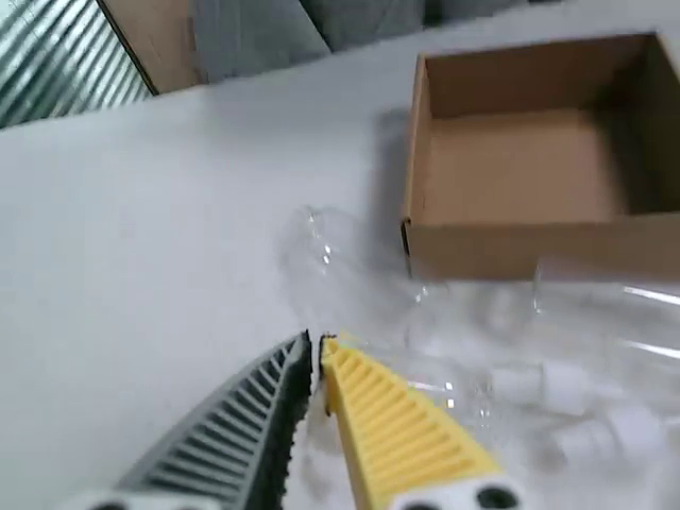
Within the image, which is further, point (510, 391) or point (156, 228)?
point (156, 228)

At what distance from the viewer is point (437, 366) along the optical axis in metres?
0.255

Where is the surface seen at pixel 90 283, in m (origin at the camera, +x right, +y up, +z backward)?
(-0.173, -0.019, -0.331)

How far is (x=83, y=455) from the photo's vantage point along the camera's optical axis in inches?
10.05

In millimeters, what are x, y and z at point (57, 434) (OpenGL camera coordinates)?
(-156, -98, -265)

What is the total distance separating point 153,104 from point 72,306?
23.0 cm

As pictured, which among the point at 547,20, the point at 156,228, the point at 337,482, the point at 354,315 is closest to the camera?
the point at 337,482

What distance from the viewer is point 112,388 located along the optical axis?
278 mm

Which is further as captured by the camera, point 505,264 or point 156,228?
point 156,228

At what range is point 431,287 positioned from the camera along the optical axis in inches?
11.25

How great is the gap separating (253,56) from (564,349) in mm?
370

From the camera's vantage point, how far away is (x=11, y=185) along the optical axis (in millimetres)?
414

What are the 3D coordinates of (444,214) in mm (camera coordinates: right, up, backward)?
(67, 27, -312)

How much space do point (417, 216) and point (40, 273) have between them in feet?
0.878

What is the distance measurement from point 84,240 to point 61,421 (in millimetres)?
141

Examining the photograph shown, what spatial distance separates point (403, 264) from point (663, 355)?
0.143 meters

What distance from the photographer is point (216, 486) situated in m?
0.080

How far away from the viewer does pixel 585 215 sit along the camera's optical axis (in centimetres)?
29.2

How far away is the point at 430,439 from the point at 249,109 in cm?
38.8

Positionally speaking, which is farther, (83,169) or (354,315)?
(83,169)

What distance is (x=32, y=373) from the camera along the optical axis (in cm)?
29.1

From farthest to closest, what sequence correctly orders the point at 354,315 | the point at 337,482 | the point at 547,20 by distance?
the point at 547,20 > the point at 354,315 > the point at 337,482

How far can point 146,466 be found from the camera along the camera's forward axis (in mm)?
82
